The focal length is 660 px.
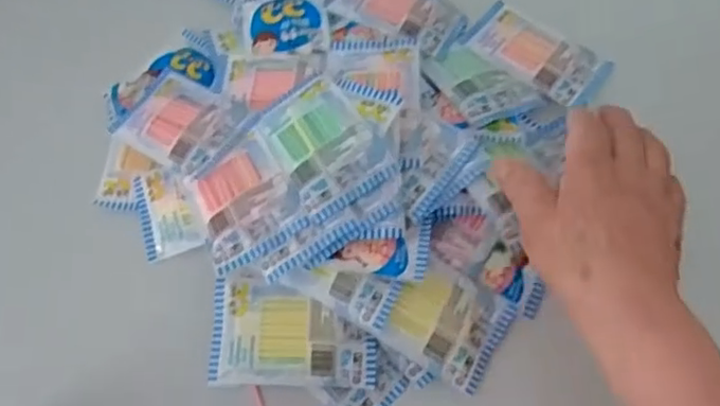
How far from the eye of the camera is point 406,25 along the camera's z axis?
495mm

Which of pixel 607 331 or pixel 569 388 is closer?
pixel 607 331

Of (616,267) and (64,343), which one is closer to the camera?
(616,267)

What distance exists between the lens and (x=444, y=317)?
16.54 inches

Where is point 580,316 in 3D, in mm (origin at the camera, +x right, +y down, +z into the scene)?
(113, 58, 343)

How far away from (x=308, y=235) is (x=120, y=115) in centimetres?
18.8

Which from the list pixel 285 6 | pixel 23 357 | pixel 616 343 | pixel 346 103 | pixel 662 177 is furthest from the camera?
pixel 23 357

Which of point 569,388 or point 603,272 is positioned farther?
point 569,388

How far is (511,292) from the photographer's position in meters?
0.437

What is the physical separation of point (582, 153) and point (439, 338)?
0.141m

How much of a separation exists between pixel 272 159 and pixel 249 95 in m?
0.064

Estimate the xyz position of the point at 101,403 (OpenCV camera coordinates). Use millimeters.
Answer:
(-230, 178, 593)

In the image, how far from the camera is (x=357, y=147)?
408mm

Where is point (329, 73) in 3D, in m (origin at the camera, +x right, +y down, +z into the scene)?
(-0.021, -0.090, 0.455)

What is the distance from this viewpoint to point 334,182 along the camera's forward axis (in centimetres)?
40.4

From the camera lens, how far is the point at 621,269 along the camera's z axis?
1.101 ft

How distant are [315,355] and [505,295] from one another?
5.10 inches

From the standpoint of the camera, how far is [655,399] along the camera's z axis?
0.319 meters

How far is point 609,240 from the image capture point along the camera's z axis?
1.129 feet

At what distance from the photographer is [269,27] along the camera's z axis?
496mm

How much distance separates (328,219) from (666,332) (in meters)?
0.191

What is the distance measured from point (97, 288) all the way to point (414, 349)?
328 mm

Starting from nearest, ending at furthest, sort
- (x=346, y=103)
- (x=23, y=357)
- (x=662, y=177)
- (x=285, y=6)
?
1. (x=662, y=177)
2. (x=346, y=103)
3. (x=285, y=6)
4. (x=23, y=357)
